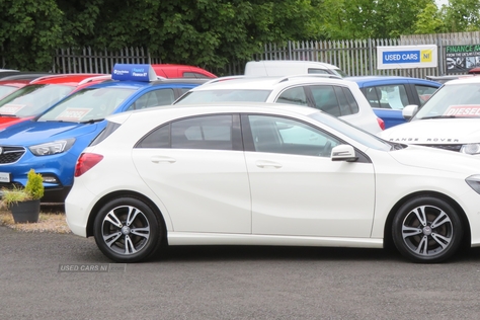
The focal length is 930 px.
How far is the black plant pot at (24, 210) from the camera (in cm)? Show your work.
Edges: (9, 207), (39, 207)
Actual span ≈ 36.4 cm
Span in the image = 39 - 9 = 30 px
Depth = focal length · actual span / span in the image = 930 · 36.4 / 30 = 1128.4 cm
